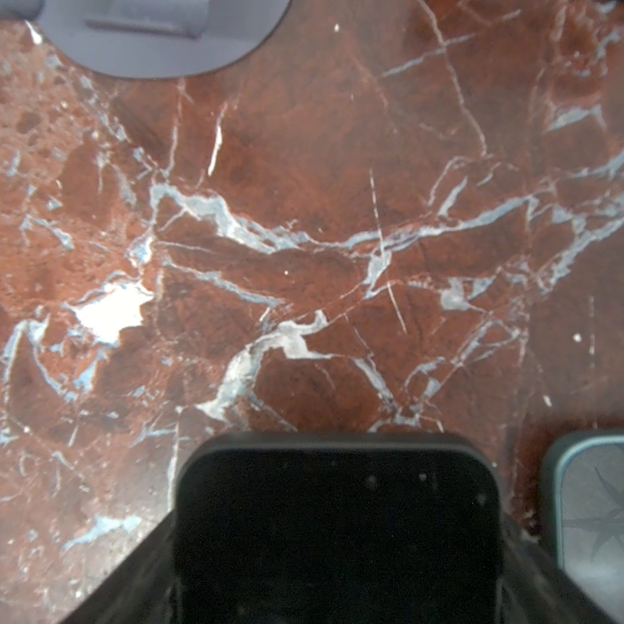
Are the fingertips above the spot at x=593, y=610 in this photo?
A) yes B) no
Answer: A
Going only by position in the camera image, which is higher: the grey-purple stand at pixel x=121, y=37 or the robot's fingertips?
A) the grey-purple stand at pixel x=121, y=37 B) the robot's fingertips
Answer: A
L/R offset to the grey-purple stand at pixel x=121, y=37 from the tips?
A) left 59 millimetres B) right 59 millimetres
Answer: A
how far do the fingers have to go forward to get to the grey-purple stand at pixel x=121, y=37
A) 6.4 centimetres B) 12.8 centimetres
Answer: A
